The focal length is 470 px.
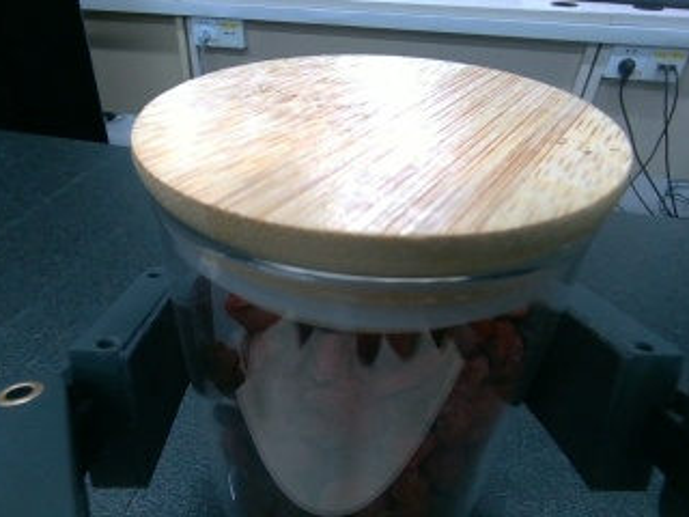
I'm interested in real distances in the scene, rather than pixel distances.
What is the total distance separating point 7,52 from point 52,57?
9.2 cm

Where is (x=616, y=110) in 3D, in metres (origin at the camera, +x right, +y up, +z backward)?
(0.777, 0.423, -1.399)

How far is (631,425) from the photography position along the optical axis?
0.242 ft

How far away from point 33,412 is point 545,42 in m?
1.556

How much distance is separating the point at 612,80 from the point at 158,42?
1416 mm

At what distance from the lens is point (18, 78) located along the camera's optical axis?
41.00 inches

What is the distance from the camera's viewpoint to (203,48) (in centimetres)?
152.1

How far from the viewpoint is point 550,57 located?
1.367 metres

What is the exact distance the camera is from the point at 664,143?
4.681 feet

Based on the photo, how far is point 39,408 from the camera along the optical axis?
0.189ft

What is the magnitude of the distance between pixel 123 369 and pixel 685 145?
1729 mm

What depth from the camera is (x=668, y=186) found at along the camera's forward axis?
1480 mm

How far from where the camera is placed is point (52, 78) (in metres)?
1.084

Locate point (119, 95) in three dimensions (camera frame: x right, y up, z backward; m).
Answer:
(-0.845, 0.612, -1.690)

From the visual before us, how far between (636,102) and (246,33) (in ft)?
3.833

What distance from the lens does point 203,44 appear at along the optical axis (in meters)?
1.509

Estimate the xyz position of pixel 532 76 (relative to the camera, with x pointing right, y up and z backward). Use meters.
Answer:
(0.546, 0.531, -1.405)
